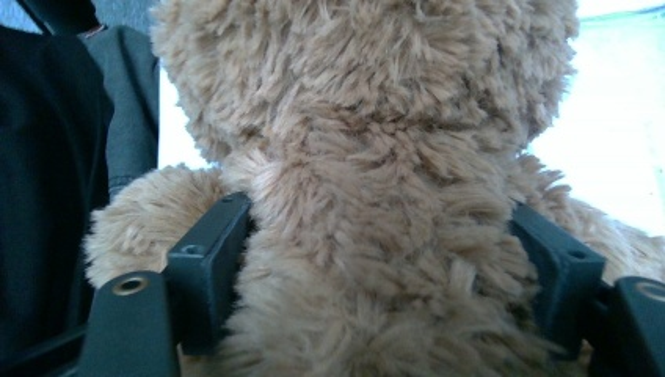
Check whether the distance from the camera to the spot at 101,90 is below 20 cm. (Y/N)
N
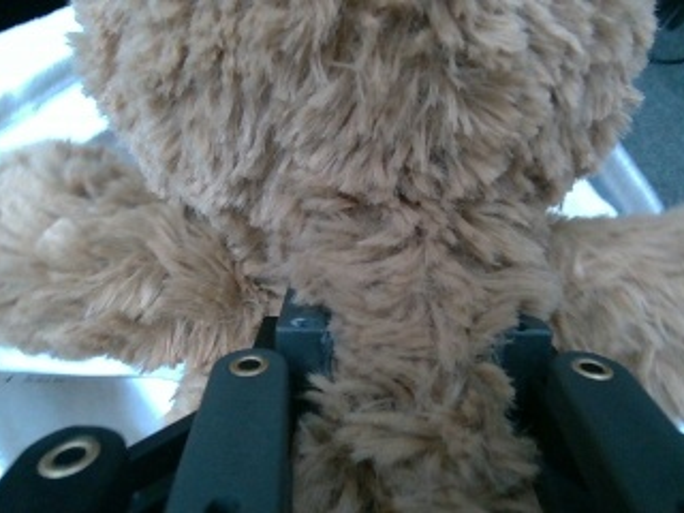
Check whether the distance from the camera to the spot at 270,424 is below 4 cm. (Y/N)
N
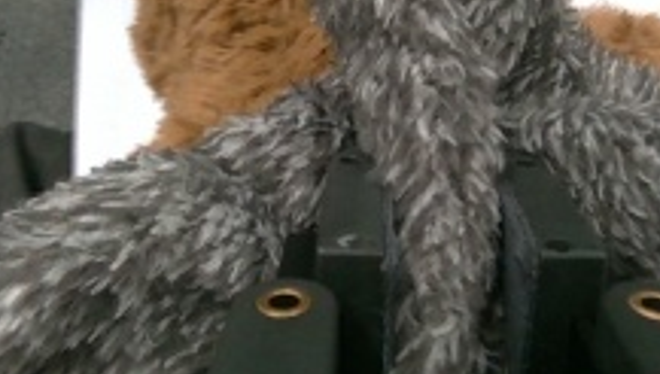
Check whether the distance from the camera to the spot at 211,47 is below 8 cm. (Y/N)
N
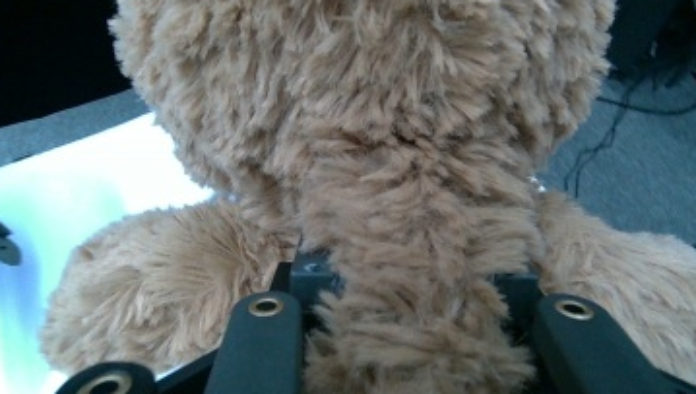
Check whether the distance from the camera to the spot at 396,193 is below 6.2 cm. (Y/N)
N
